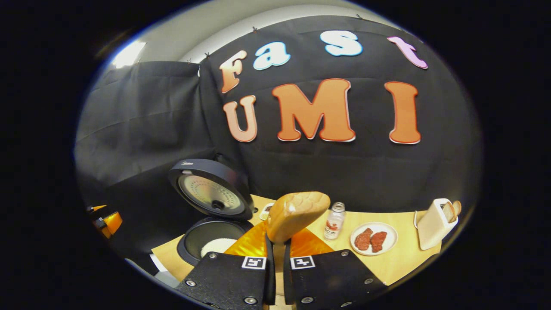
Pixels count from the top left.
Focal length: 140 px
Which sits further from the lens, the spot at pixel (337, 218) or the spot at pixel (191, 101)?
The spot at pixel (191, 101).
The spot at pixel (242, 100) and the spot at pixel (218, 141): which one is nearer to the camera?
The spot at pixel (242, 100).
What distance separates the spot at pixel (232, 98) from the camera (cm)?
About 83.0 cm.
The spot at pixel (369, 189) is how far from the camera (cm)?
About 52.6 cm.
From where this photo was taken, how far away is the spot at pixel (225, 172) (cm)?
About 27.0 cm.
